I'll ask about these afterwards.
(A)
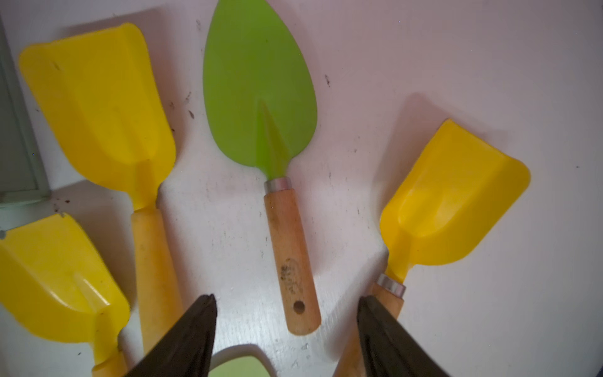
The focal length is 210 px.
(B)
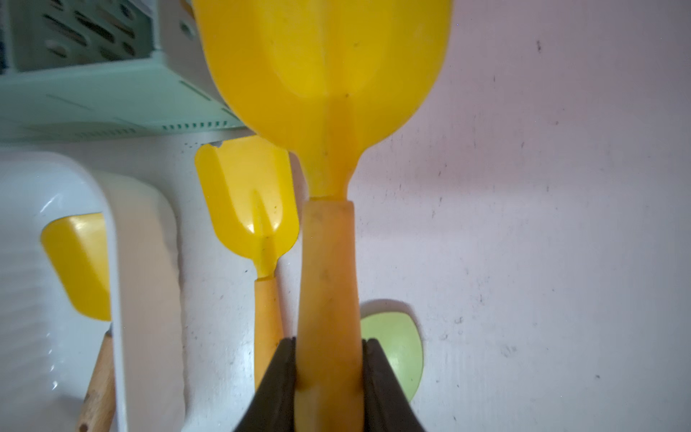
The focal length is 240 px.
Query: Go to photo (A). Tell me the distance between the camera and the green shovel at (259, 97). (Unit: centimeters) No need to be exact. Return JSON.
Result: {"estimate_cm": 15}
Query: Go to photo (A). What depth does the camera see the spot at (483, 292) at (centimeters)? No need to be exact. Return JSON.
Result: {"estimate_cm": 17}
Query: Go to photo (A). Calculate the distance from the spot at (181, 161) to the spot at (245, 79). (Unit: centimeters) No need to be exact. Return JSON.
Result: {"estimate_cm": 7}
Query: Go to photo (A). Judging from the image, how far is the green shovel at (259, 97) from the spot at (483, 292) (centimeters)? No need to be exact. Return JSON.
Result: {"estimate_cm": 22}
